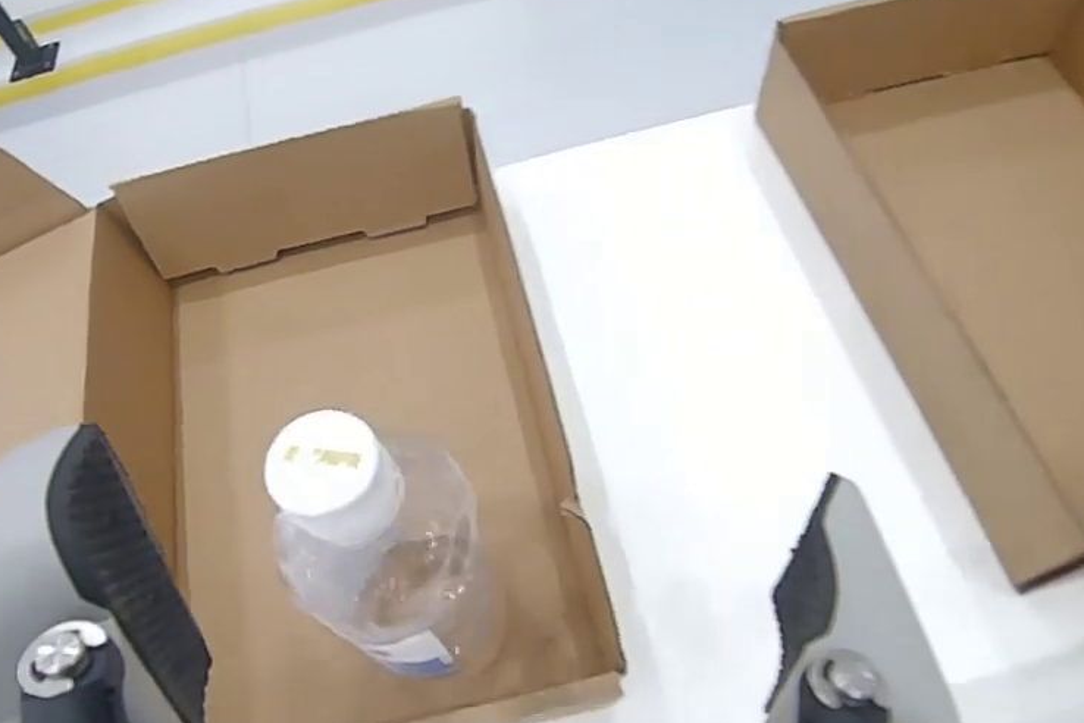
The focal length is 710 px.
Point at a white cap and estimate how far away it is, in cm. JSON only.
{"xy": [331, 472], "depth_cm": 17.1}
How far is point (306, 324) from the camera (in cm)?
41.4
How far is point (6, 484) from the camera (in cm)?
10.0
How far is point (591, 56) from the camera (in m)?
1.689
